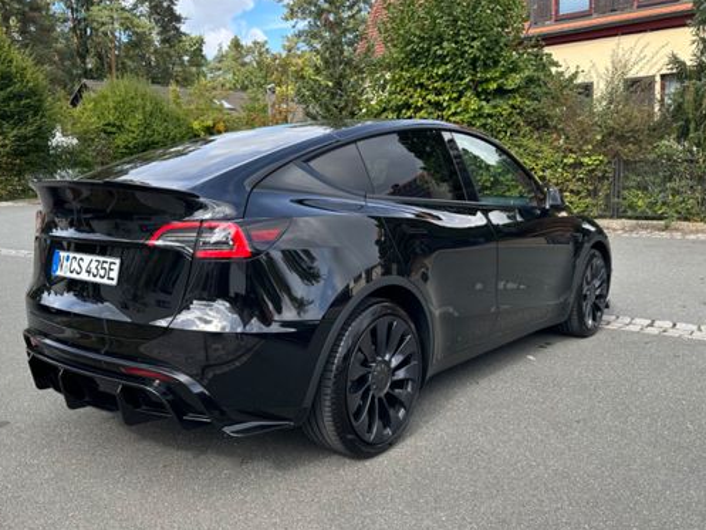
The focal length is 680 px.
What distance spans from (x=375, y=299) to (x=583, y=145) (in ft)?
34.8

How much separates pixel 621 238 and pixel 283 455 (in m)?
9.76

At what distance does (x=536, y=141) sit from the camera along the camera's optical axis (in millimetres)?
13238

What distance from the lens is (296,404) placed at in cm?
292

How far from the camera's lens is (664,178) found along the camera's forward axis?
12282mm

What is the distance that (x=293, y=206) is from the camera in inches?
117

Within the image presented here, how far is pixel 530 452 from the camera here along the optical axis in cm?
336

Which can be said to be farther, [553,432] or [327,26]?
[327,26]

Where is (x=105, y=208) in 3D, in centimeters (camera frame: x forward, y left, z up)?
(297, 110, 25)

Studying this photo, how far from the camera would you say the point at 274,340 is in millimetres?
2805

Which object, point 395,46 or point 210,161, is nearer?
point 210,161

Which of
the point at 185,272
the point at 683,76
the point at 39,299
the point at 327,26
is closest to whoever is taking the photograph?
the point at 185,272

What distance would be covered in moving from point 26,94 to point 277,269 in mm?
22111

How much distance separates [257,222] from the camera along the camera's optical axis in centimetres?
281

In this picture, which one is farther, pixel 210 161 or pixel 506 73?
pixel 506 73

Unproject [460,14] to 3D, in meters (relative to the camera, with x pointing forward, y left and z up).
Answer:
(13.25, -2.08, 4.84)

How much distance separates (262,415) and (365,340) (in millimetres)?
614

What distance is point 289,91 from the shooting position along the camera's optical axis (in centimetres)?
3358

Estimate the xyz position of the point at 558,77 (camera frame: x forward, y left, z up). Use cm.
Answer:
(1343, -400, 365)

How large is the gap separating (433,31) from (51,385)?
1201 centimetres

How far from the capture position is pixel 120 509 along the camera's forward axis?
283 cm

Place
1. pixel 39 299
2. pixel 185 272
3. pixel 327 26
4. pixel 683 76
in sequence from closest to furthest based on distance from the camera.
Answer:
pixel 185 272 < pixel 39 299 < pixel 683 76 < pixel 327 26

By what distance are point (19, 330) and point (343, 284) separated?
4.04 m
